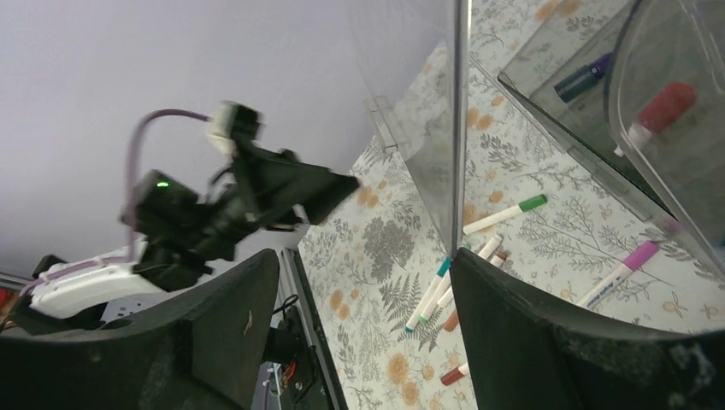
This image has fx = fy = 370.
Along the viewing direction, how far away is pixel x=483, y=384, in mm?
108
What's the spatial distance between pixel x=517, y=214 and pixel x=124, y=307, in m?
0.602
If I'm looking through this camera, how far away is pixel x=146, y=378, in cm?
6.1
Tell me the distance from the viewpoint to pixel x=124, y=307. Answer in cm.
57.7
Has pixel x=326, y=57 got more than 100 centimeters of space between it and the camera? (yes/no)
no
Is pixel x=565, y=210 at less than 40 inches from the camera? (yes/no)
yes
